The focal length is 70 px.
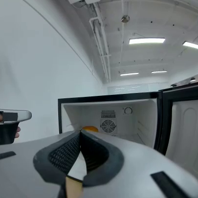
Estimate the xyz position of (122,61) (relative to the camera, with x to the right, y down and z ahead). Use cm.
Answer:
(131.1, -193.0, 367.7)

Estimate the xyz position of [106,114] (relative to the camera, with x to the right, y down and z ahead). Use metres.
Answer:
(0.049, 0.095, 0.457)

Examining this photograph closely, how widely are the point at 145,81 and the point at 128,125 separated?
5.087 meters

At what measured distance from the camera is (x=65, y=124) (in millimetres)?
311

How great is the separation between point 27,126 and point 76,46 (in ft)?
4.699

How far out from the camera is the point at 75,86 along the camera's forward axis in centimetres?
106.3

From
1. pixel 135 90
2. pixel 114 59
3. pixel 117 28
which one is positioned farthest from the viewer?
pixel 135 90

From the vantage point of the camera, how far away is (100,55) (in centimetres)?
211.8

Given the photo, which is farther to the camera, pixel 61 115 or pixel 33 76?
pixel 33 76

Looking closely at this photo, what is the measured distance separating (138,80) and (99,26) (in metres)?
4.235

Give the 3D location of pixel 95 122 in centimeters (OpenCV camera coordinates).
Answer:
(-1.9, 15.4, 46.9)

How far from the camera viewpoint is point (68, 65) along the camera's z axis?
2.847ft

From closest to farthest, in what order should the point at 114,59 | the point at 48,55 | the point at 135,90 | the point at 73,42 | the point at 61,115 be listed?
1. the point at 61,115
2. the point at 48,55
3. the point at 73,42
4. the point at 114,59
5. the point at 135,90

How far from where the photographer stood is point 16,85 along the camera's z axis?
0.264 m

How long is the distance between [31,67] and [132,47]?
3.532m

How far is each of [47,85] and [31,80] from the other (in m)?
0.155

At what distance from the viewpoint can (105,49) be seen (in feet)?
6.322

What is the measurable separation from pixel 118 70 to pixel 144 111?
447.1 centimetres

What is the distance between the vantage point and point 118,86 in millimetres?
4745

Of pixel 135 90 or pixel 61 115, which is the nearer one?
pixel 61 115

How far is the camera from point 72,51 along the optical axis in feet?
3.207

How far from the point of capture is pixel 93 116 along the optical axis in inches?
18.68

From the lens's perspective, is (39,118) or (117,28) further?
(117,28)
